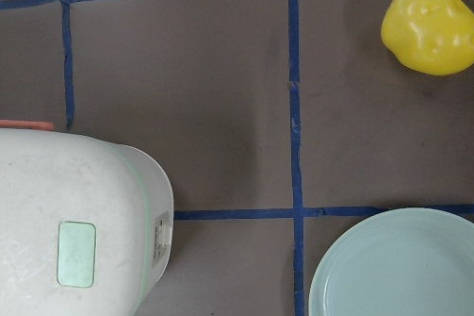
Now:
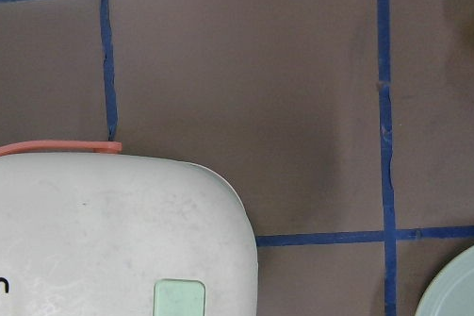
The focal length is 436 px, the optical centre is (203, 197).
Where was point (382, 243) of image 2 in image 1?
[291, 219]
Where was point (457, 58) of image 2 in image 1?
[355, 63]
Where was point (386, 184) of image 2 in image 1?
[295, 169]
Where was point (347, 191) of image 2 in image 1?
[262, 174]
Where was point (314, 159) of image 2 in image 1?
[235, 146]
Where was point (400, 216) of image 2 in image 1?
[306, 196]
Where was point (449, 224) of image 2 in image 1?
[347, 204]
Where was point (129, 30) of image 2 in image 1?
[85, 36]
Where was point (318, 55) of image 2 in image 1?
[240, 59]
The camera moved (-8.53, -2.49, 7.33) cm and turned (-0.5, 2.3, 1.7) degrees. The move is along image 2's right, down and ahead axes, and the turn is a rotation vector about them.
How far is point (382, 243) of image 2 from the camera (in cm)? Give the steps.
Match in image 1: (291, 219)
Lens distortion: small
Corrected for the turn = (291, 219) rotated by (0.5, -2.3, -1.7) degrees = (273, 213)
Parallax in x = 273 - 382 = -109 px
Pixels from centre = 273 - 203 = 70 px
Depth = (focal length · move right - pixels from centre · move ahead) / parallax = (436 · (-8.53) - 70 · 7.33) / (-109) = (-3719.08 - 513.1) / (-109) = -4232.18 / (-109) = 38.8 cm
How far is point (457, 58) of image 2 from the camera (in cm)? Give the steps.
Match in image 1: (355, 63)
Lens distortion: small
Corrected for the turn = (355, 63) rotated by (0.5, -2.3, -1.7) degrees = (332, 56)
Parallax in x = 332 - 457 = -125 px
Pixels from centre = 332 - 203 = 129 px
Depth = (focal length · move right - pixels from centre · move ahead) / parallax = (436 · (-8.53) - 129 · 7.33) / (-125) = (-3719.08 - 945.57) / (-125) = -4664.65 / (-125) = 37.3 cm
